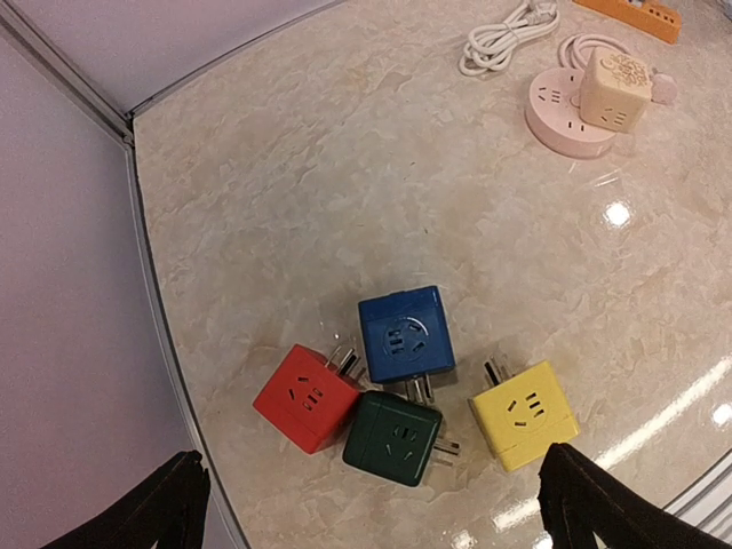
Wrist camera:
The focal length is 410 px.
Prompt: Seen from the wrist camera, is moving the pink socket toward the blue cube @ column 407, row 345 a move to the right or to the left?
Response: left

Prompt: I'm curious, is the blue cube @ column 407, row 345 wider than 3 centimeters? True or false?
Response: true

Prompt: To get to the pink socket, must the plug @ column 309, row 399 move right or left in the picture?
Response: right

